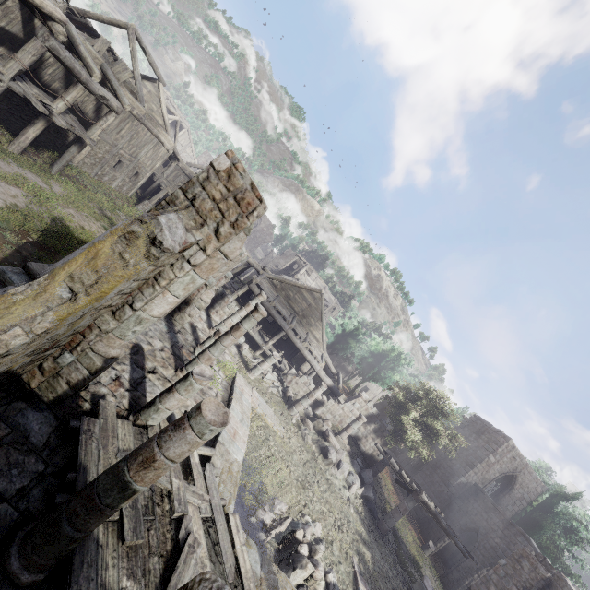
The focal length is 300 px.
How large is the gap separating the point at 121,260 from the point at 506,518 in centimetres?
2933

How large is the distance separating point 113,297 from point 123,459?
2569 millimetres

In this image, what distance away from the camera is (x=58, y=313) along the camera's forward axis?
4293mm

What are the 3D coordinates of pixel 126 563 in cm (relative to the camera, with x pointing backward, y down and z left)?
(-484, 441, 276)

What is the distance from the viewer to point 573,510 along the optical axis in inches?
1021

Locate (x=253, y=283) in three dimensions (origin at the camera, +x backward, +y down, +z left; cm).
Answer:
(-2275, -89, 316)

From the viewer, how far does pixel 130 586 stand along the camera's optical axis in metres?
4.65

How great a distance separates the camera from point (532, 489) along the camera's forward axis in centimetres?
2503

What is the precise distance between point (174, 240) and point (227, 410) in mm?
2841

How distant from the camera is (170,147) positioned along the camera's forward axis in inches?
959

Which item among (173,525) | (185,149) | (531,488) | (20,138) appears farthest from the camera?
(185,149)

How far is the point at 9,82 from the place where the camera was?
11.0 m

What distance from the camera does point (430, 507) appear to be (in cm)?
1573

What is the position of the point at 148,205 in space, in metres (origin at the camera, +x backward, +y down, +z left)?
(-24.81, -7.56, 12.29)

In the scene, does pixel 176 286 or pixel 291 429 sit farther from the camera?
pixel 291 429

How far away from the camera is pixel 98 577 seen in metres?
4.41

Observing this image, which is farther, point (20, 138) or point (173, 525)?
point (20, 138)

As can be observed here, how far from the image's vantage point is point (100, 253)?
4.43 meters

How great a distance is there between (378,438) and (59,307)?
2295 cm

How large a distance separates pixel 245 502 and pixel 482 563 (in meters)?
20.8

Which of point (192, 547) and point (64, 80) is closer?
point (192, 547)

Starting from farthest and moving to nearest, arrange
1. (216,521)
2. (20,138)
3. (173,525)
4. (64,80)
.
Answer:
(64,80) → (20,138) → (216,521) → (173,525)

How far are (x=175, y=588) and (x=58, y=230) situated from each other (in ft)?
42.0
